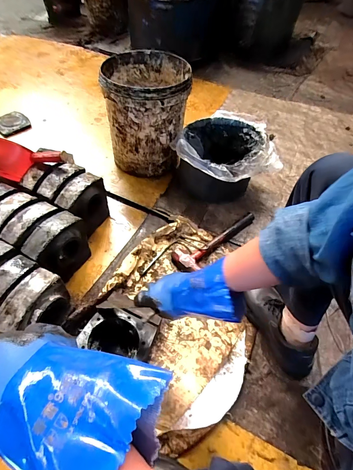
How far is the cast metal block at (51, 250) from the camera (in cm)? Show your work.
Edge pixels: (37, 225), (87, 260)
Real span ≈ 17.0 cm
Span in the image = √((87 - 37)² + (260 - 225)²) = 61 px
Focal length ≈ 280 px
Distance = focal length · real span / span in the image = 280 · 17.0 / 61 = 78.0 cm
